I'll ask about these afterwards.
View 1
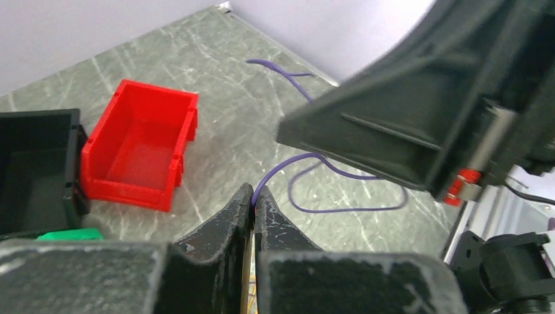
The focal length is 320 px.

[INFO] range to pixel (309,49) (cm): 74.5
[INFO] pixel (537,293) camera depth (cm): 34.8
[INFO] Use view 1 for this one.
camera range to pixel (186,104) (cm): 49.8
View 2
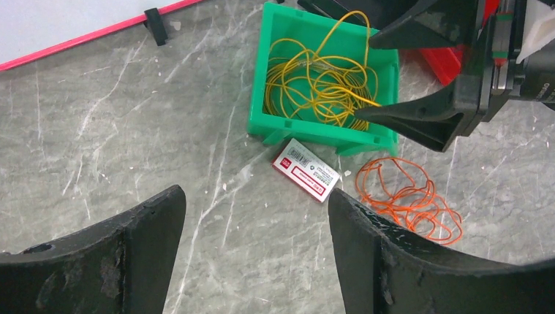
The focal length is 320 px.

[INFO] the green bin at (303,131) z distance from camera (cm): 28.6
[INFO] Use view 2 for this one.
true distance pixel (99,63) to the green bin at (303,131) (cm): 22.6
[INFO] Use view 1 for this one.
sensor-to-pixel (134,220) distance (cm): 43.7
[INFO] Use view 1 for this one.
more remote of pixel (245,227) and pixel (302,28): pixel (302,28)
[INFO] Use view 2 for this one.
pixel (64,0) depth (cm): 28.1
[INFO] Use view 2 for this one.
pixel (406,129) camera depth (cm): 26.7
